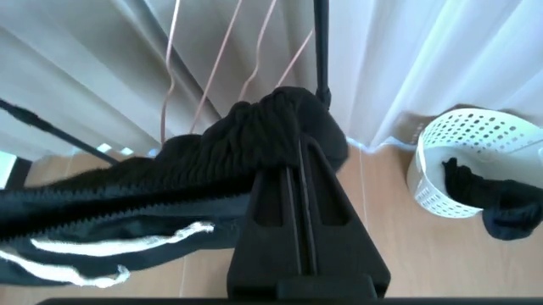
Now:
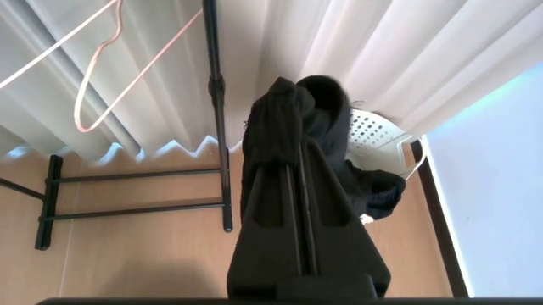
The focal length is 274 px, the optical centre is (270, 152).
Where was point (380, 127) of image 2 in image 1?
[512, 128]
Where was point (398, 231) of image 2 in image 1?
[539, 257]
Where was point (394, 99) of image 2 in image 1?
[535, 94]
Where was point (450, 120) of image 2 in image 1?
out of view
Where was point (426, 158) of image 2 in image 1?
out of view
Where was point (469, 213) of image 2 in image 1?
out of view
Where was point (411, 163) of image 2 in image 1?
out of view
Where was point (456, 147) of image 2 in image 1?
out of view
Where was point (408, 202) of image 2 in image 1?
out of view
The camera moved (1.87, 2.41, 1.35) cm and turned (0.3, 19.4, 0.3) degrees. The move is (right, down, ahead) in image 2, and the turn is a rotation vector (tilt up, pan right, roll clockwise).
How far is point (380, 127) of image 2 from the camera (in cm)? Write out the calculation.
Match in image 1: (512, 128)
Lens distortion: small
Without the rotation = (512, 128) rotated by (-0.3, -19.4, -0.3) degrees = (381, 133)
Shift in y = 133 - 127 = 6 px, too small to triangulate
Depth ≈ 118.0 cm
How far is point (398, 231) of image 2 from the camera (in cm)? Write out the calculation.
Match in image 1: (539, 257)
Lens distortion: small
Without the rotation = (539, 257) rotated by (-0.3, -19.4, -0.3) degrees = (399, 235)
Shift in y = 235 - 231 = 4 px, too small to triangulate
Depth ≈ 133.1 cm
